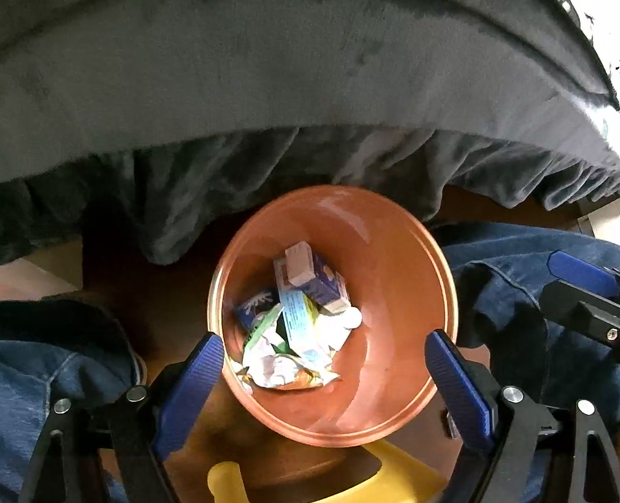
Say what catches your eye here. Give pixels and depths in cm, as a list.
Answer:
- orange-brown bin (385, 235): 32.3 cm
- dark grey blanket (324, 93): 14.5 cm

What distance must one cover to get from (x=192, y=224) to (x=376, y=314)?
288 mm

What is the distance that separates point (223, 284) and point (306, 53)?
0.560 feet

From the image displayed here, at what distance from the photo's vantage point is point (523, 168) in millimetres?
291

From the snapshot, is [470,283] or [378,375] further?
[378,375]

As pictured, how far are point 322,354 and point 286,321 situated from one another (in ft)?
0.21

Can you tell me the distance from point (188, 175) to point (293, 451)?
0.46 metres

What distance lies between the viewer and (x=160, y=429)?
6.3cm

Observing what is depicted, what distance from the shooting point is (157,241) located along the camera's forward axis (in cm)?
21.8

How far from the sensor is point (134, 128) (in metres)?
0.13

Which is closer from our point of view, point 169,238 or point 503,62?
point 503,62

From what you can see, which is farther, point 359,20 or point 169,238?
point 169,238

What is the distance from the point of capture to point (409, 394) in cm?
26.2

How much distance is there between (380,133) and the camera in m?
0.20

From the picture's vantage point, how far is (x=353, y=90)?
0.15 m

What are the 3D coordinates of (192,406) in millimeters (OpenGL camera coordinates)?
(-41, -53, -85)

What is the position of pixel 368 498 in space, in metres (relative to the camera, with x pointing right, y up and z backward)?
(0.056, -0.257, -0.218)

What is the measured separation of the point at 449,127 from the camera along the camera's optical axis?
0.20 meters
